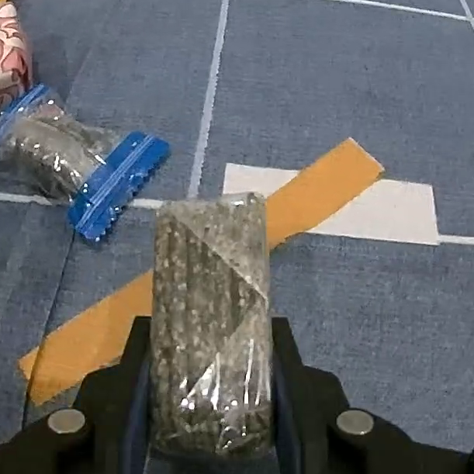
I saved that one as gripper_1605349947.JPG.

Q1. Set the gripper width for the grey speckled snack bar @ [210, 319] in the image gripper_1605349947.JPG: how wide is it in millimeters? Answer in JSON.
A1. {"value_mm": 25}

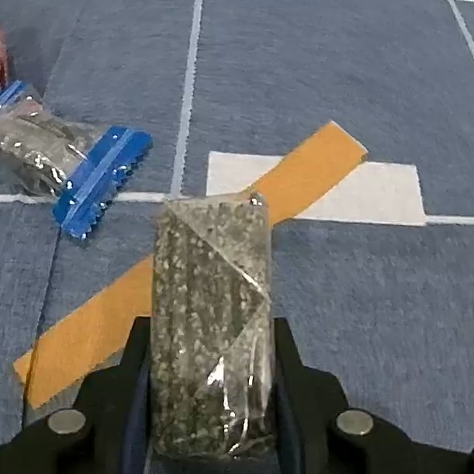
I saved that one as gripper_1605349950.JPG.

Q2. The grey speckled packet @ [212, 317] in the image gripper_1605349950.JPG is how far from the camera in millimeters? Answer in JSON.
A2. {"value_mm": 100}

